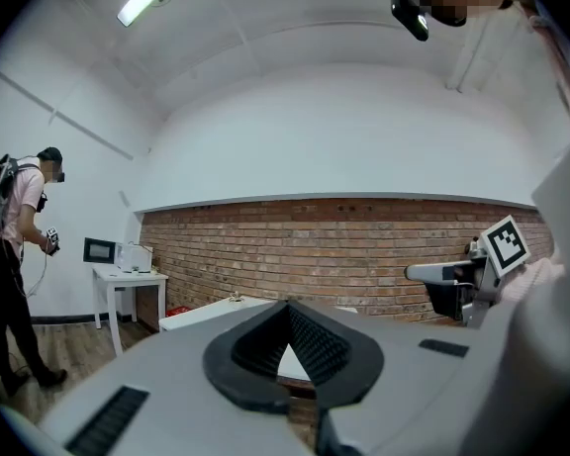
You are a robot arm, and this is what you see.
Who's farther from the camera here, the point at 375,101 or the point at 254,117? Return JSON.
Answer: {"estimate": "point at 254,117"}
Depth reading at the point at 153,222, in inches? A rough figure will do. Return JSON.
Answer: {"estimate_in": 56}
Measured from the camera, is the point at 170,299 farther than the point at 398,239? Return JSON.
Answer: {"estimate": true}
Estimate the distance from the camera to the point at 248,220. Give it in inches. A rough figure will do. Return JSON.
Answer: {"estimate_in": 43}
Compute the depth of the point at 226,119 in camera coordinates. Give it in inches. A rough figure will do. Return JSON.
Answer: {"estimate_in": 48}
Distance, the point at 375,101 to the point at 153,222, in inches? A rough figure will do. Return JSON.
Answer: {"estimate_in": 98}
